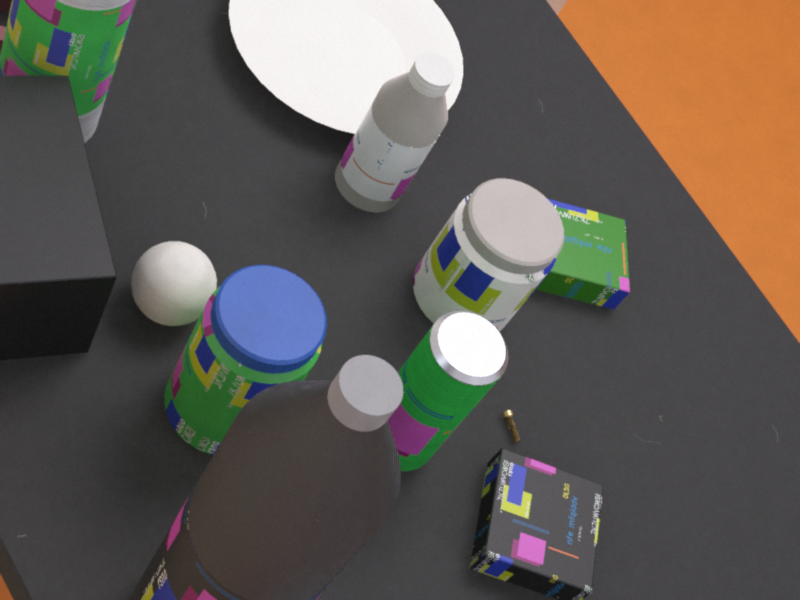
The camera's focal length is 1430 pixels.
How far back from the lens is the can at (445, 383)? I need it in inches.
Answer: The can at (445, 383) sits about 34.8 inches away.
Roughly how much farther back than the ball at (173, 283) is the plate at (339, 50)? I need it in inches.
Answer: Looks like 9.2 inches.
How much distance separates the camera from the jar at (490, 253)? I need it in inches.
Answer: It's 38.5 inches away.
